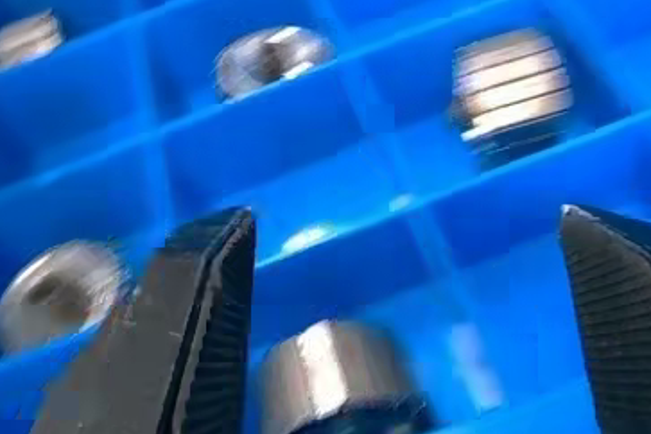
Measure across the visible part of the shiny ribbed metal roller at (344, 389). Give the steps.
Actual size ≈ 2.9 cm
Endpoints: (263, 423), (402, 365)
Size in pixels = √((402 − 263)² + (423 − 365)²) = 151 px
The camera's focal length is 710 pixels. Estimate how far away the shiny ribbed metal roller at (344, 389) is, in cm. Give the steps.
Depth = focal length × actual size / size in pixels = 710 × 2.9 / 151 = 13.6 cm
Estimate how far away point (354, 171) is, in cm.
18.8
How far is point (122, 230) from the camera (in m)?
0.18
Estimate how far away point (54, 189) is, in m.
0.17
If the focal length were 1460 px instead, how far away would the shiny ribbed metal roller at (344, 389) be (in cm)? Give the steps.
Depth = focal length × actual size / size in pixels = 1460 × 2.9 / 151 = 28.0 cm
